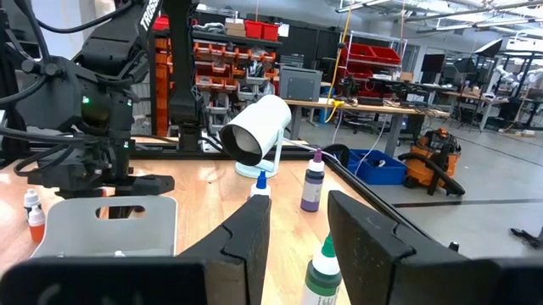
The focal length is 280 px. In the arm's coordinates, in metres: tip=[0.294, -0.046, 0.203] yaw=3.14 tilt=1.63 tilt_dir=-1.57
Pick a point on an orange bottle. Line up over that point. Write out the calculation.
Orange bottle: pixel (36, 216)
Spot straight below the gripper: below the image
Error right in the image ≈ -0.305 m
Error up in the image ≈ 0.217 m
Image right, in the arm's axes = (cos(yaw), sin(yaw)) = (cos(3.14), sin(3.14)) = (-1.000, 0.002)
Image up, in the arm's axes = (-sin(yaw), cos(yaw)) = (-0.002, -1.000)
Move = error right · image right + error up · image up = -0.305 · (-1.000, 0.002) + 0.217 · (-0.002, -1.000) = (0.305, -0.218) m
New position = tip + move = (0.294, -0.046) + (0.305, -0.218) = (0.599, -0.264) m
Length of the move = √(0.305² + (-0.218)²) = 0.375 m
Lined up already (within 0.02 m)? 0.375 ≥ 0.02, so no
